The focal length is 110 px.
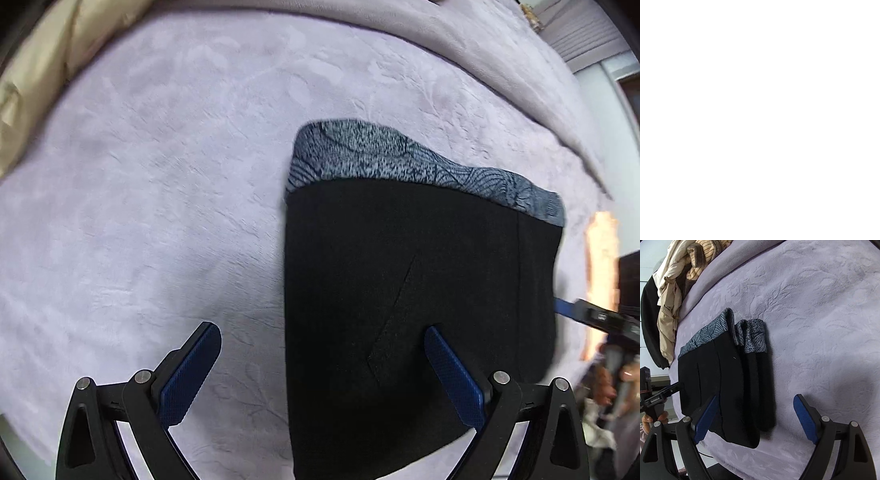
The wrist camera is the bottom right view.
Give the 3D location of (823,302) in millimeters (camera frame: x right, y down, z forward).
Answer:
(88, -80, 125)

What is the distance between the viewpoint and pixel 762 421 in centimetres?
15.3

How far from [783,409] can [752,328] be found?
0.428 feet

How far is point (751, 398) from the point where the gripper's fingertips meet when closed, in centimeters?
2.7

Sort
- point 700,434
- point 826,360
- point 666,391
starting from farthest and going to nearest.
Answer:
point 666,391
point 826,360
point 700,434

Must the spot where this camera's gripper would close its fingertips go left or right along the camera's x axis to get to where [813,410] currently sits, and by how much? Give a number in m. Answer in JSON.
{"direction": "right", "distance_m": 0.051}

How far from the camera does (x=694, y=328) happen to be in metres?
0.34

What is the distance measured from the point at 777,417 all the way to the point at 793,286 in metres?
0.20

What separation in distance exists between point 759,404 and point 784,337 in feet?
0.34

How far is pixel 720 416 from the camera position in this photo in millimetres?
161

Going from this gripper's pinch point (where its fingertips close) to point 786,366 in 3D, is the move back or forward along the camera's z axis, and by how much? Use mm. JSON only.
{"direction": "forward", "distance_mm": 35}

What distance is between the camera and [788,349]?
0.534 feet

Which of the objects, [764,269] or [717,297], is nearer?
[764,269]

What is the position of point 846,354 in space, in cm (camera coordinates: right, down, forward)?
(10.5, -0.8, 11.0)

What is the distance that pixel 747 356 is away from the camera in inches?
6.32

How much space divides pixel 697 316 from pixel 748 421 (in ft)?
1.17

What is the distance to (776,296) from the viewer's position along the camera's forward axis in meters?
0.17

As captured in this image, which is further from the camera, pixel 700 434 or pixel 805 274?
pixel 805 274

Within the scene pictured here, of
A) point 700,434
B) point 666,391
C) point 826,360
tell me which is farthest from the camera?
point 666,391

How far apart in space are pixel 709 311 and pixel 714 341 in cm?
15.8

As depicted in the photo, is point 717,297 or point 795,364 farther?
point 717,297

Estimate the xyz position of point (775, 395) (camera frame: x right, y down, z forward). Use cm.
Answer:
(2.4, 5.4, 16.6)

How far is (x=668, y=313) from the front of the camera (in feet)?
1.20

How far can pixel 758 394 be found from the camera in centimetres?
15.1

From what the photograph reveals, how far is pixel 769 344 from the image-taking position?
17.9cm

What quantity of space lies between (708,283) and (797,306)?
0.29m

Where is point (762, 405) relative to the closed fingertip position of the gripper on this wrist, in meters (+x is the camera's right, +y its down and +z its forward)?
(0.008, 0.023, 0.029)
